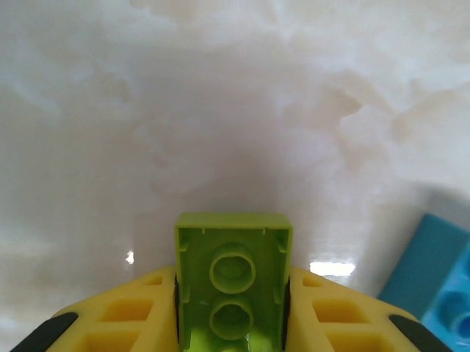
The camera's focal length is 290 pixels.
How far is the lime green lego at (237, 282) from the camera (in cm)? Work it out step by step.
Actual span ≈ 2.9 cm
Edge pixels: (178, 282), (287, 282)
Span in the image = 287 − 178 = 109 px
Depth = focal length × actual span ÷ span in the image = 290 × 2.9 ÷ 109 = 7.7 cm
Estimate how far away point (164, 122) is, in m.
0.086
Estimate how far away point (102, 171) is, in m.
0.088
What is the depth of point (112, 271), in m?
0.096
